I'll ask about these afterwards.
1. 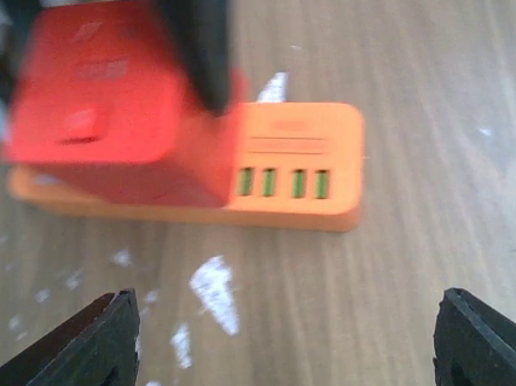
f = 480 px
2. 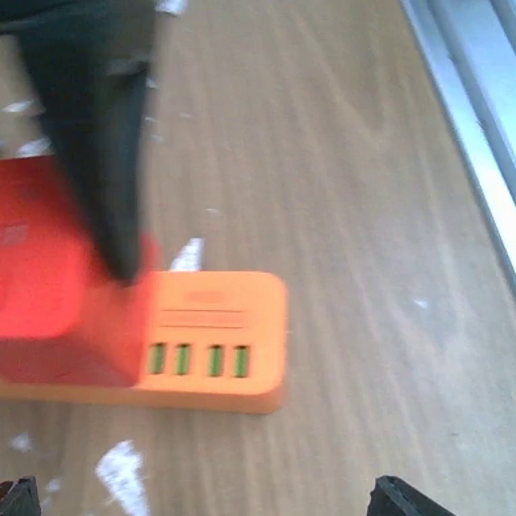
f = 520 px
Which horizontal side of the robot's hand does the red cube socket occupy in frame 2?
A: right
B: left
B

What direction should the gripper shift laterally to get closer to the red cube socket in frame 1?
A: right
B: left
B

